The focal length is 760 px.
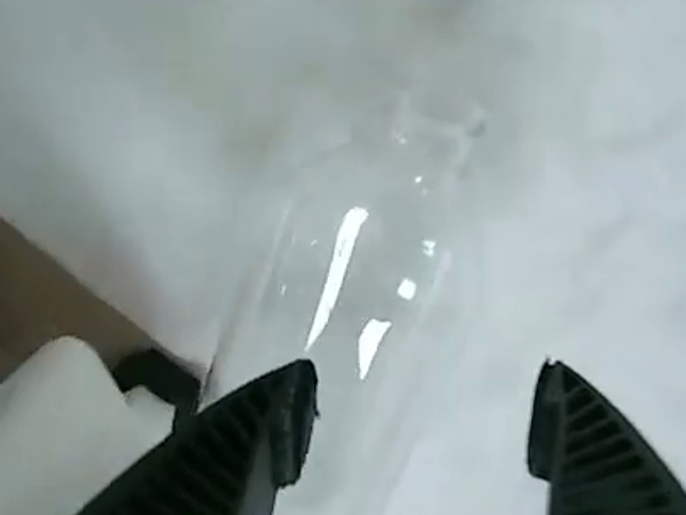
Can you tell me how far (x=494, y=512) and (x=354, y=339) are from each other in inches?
3.15

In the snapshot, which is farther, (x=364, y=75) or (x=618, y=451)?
(x=364, y=75)

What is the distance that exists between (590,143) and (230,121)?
79 mm

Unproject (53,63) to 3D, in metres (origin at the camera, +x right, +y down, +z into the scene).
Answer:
(-0.060, -0.040, 0.164)

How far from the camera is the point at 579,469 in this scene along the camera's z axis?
10.1 cm

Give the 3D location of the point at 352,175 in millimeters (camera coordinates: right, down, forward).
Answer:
(2, -19, 178)

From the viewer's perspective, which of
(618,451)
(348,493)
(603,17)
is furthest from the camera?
(348,493)

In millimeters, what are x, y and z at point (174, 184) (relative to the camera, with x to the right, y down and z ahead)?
(-39, -17, 179)

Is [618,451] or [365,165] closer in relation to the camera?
[618,451]

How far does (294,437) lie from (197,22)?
0.086m

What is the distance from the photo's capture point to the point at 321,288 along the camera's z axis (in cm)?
19.1

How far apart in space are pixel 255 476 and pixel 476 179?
0.306ft

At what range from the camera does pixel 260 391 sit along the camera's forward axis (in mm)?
124

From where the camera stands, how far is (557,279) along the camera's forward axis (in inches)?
7.24

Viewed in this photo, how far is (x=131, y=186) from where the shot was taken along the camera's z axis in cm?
17.8

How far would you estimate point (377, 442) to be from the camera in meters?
0.215

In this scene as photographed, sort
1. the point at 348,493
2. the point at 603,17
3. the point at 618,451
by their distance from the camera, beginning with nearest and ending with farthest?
the point at 618,451 < the point at 603,17 < the point at 348,493

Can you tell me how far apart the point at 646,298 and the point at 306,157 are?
0.088 metres

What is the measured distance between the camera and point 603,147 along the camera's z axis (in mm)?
168

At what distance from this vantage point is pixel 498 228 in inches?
7.06

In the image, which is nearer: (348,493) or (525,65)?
(525,65)

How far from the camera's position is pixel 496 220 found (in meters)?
0.179
